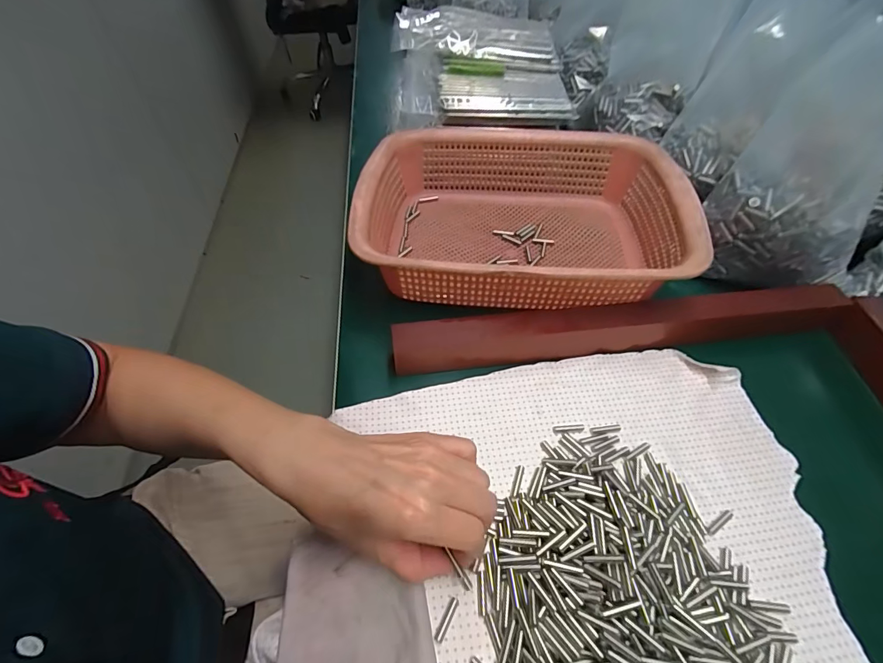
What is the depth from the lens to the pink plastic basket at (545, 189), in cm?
41.2
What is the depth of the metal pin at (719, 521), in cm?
27.2
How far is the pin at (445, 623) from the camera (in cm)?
23.4
